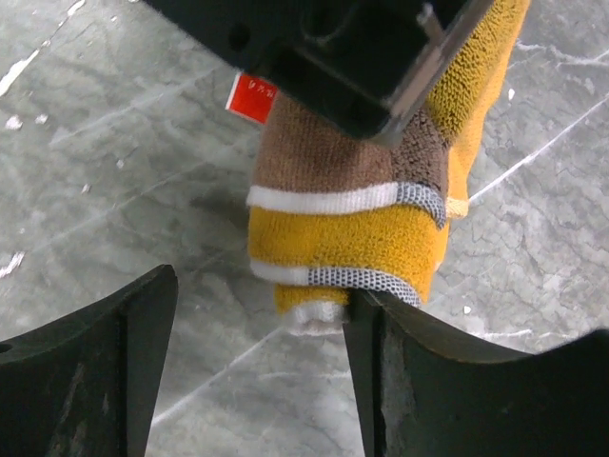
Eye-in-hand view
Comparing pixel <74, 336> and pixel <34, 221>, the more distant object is pixel <34, 221>.
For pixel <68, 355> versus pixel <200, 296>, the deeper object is pixel <200, 296>.
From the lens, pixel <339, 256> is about 127 millimeters away.
